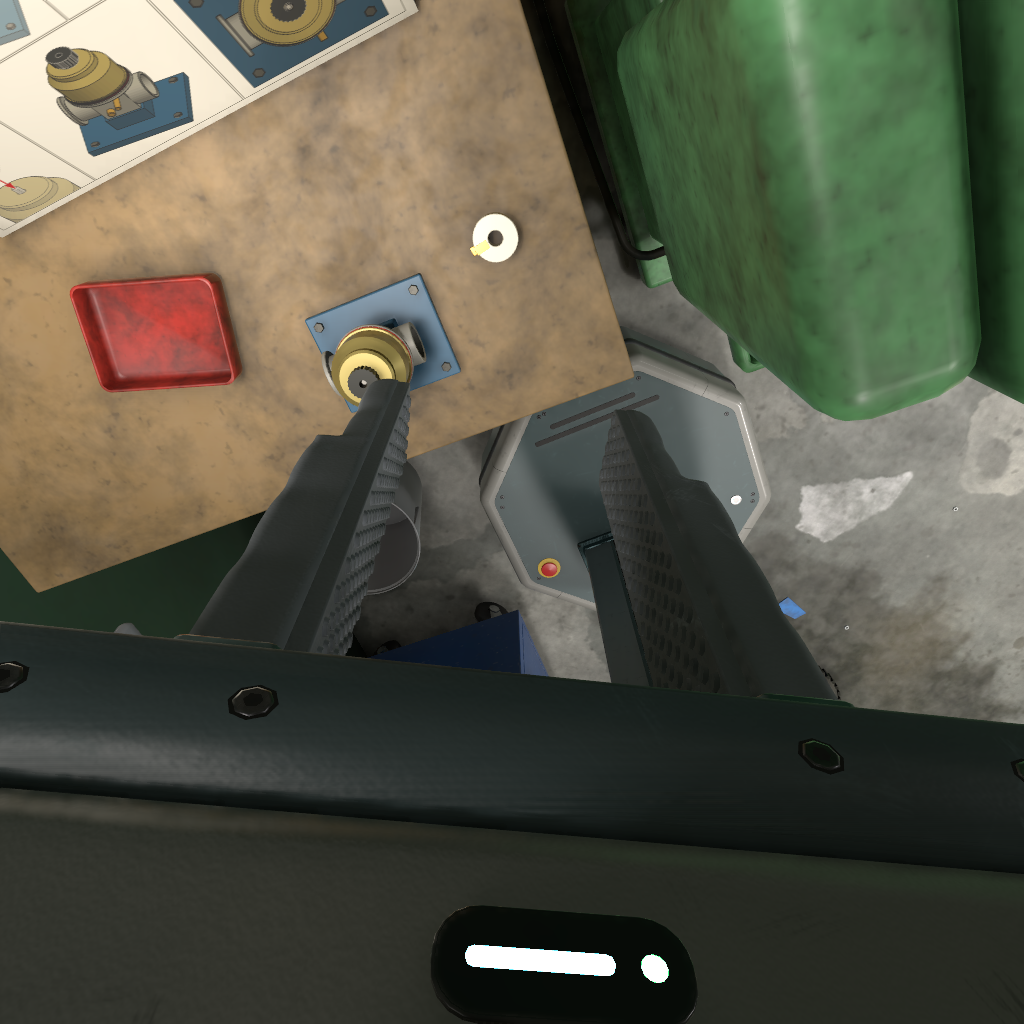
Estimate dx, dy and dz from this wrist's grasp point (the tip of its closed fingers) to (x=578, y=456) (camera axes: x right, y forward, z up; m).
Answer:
(0.130, 1.181, 0.085)

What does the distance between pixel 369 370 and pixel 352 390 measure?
0.073ft

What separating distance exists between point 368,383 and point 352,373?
1.5 cm

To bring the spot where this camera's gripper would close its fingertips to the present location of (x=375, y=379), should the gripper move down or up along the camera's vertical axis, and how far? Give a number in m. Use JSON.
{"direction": "up", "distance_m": 0.086}

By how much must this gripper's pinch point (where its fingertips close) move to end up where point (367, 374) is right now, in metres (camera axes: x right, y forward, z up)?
(-0.116, 0.375, 0.089)

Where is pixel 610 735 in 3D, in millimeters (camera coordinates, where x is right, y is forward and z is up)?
(10, 74, -23)

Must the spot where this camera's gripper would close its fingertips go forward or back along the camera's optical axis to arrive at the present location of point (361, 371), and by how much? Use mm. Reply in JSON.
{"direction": "forward", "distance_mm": 374}

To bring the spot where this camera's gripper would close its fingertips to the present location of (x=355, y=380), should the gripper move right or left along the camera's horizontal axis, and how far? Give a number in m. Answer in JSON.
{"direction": "left", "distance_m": 0.127}

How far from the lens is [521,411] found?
0.735 metres

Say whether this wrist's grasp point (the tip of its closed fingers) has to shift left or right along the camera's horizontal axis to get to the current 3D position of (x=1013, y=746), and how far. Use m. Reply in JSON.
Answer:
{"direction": "right", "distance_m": 0.058}

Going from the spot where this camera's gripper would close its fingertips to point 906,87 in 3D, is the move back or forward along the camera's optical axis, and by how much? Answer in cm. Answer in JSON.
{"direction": "forward", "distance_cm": 12.2}

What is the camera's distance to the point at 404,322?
681mm

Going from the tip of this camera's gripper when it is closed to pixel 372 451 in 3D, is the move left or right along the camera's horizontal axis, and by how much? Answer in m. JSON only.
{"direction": "left", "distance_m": 0.029}

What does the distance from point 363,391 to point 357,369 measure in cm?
1.8

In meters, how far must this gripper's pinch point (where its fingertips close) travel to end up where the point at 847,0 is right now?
0.272

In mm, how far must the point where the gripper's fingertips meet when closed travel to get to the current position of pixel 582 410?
1158

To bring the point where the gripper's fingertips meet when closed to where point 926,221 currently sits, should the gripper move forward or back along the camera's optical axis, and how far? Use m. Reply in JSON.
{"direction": "forward", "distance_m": 0.149}

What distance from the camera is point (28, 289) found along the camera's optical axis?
2.204 feet

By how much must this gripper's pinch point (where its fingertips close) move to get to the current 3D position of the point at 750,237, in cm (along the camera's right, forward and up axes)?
(14.4, 22.1, 14.2)

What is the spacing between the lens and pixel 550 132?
2.029 feet
